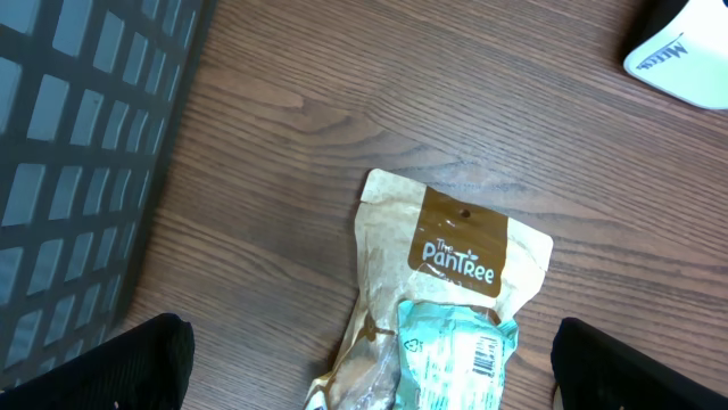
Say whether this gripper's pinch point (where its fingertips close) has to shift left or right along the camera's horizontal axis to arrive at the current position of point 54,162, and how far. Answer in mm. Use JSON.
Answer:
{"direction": "left", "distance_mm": 133}

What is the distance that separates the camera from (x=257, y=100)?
28.7cm

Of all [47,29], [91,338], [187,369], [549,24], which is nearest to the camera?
[187,369]

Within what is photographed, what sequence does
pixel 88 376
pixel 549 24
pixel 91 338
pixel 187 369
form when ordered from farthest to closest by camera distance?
pixel 549 24, pixel 91 338, pixel 187 369, pixel 88 376

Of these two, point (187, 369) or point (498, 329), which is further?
point (498, 329)

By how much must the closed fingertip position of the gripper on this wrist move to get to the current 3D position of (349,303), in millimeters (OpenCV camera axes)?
(-11, 43, 197)

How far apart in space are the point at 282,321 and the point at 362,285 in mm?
77

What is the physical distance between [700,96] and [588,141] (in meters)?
0.079

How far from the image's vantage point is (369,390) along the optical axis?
0.253 metres

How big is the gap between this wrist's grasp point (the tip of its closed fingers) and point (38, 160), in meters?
0.152

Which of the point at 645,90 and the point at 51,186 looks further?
the point at 645,90

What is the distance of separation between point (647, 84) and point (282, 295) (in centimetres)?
32.9

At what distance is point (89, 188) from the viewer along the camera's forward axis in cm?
18.6

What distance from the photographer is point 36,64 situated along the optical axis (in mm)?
135

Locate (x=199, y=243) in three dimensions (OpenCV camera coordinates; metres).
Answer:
(-0.131, 0.029, 0.292)

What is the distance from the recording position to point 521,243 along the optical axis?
0.916 feet

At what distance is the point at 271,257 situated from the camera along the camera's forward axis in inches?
11.48

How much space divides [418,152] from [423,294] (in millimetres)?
108

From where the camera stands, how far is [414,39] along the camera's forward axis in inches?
11.20

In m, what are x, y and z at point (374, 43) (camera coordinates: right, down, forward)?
(0.008, -0.125, 0.285)

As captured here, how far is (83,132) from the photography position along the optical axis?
17.0cm

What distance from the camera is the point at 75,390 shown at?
62 mm

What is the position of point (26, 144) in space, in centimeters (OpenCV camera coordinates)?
(-13.0, -2.4, 14.1)

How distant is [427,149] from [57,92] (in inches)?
8.74

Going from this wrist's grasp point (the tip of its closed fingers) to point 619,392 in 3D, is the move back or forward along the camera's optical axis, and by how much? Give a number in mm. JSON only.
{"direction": "back", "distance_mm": 23}

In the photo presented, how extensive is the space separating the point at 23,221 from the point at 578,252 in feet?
1.115

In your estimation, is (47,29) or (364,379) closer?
(47,29)
